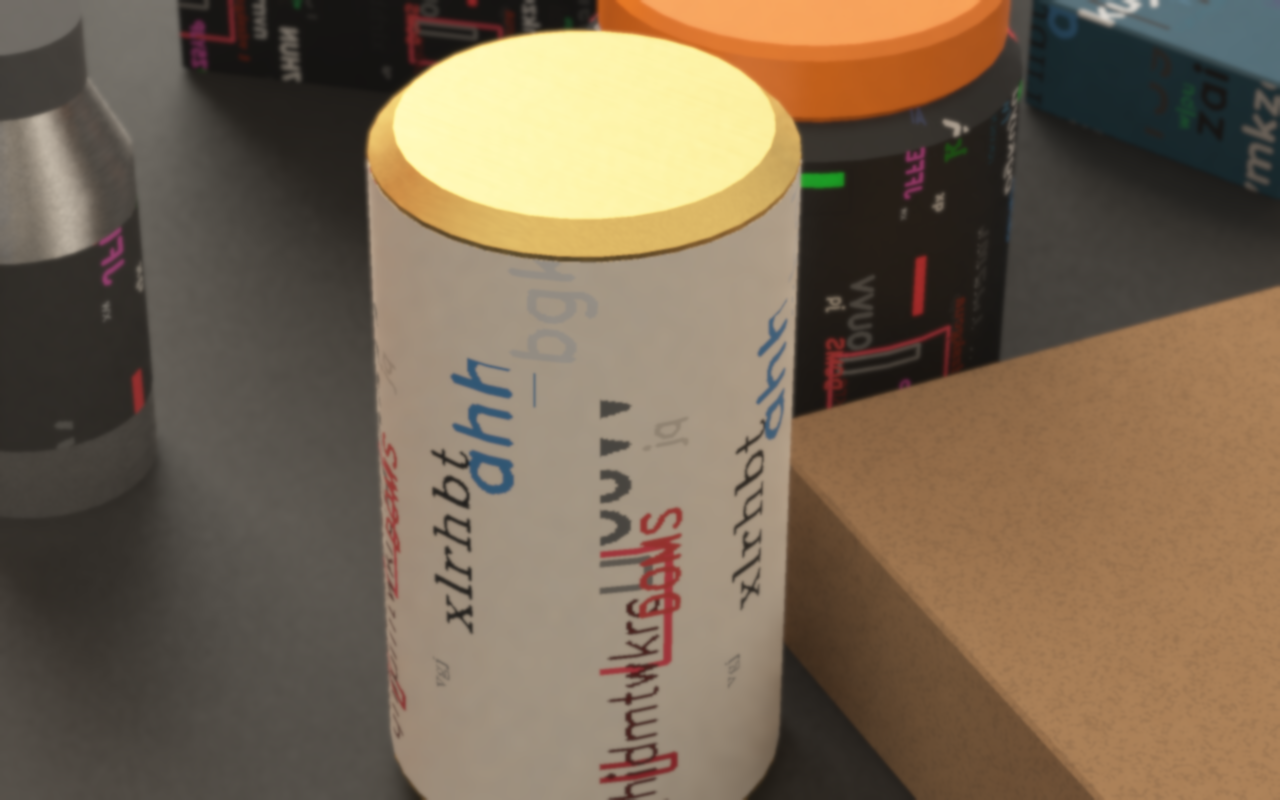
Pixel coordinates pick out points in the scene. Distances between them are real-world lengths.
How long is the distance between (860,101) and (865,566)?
0.270 ft

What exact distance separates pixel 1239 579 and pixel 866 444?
0.070 meters

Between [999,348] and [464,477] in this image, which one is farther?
[999,348]

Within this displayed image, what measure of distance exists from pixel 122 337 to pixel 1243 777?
0.750 feet

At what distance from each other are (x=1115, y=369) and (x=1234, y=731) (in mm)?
102

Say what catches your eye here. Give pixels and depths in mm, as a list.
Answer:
- can (584, 418): 517 mm

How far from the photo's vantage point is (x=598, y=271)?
50.2 centimetres

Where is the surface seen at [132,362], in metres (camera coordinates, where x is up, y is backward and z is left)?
(0.007, -0.644, 0.094)

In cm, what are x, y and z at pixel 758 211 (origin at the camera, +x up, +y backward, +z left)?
(2.8, -51.2, -1.8)

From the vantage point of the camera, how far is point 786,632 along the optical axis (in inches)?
24.20

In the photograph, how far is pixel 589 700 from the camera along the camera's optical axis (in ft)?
1.793

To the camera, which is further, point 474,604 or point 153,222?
point 153,222

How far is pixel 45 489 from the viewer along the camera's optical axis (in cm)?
64.4

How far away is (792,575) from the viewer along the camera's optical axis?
0.606m

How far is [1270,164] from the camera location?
2.444 feet

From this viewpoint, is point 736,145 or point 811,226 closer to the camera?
point 736,145

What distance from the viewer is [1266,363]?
2.040 feet

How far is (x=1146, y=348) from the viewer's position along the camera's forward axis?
2.053 feet
